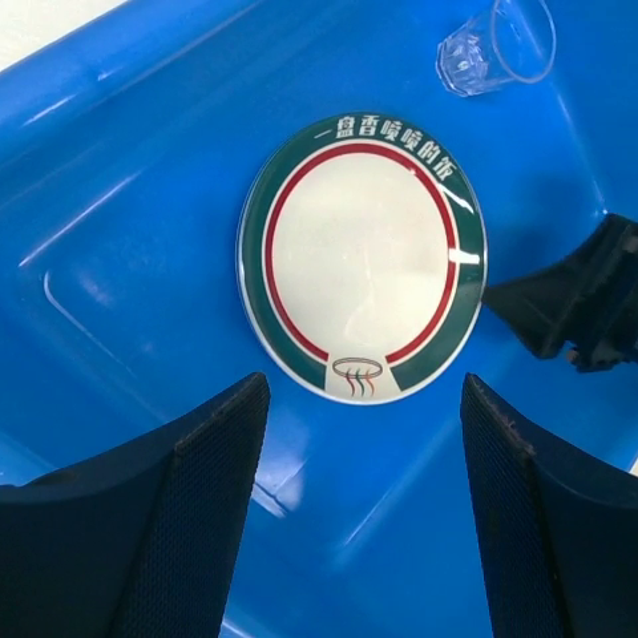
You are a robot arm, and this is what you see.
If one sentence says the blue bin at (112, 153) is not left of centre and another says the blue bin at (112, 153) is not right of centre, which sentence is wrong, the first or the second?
The first.
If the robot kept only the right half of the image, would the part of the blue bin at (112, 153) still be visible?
No.
